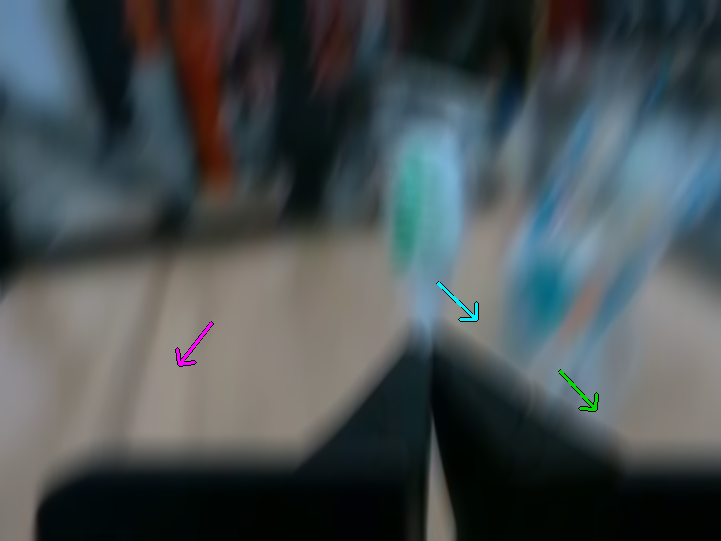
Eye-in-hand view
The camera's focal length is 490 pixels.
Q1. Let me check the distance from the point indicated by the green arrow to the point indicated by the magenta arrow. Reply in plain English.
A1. The distance from the point indicated by the green arrow to the point indicated by the magenta arrow is 32.0 centimeters.

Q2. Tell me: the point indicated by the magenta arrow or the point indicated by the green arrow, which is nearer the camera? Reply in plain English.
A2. Between the point indicated by the magenta arrow and the point indicated by the green arrow, the one more in the foreground is the point indicated by the green arrow.

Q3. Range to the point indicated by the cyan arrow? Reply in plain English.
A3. The picture puts the point indicated by the cyan arrow at a depth of 42.2 centimeters.

